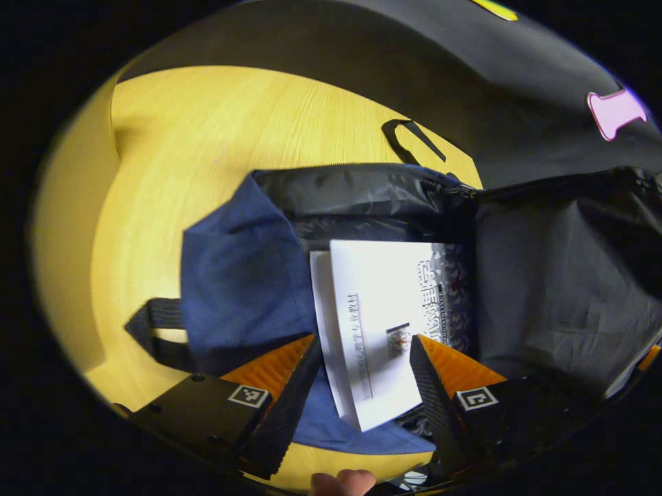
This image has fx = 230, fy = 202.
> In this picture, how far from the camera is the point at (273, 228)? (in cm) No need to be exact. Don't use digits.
Fifteen centimetres.
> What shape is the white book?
The white book is rectangular.
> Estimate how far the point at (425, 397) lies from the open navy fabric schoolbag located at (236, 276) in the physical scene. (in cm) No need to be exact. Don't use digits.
Fourteen centimetres.
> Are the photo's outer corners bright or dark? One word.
Dark
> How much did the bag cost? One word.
Unknown
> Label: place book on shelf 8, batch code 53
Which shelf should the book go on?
Shelf 8
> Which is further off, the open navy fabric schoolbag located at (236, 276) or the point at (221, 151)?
The point at (221, 151).
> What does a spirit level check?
Whether a surface is level
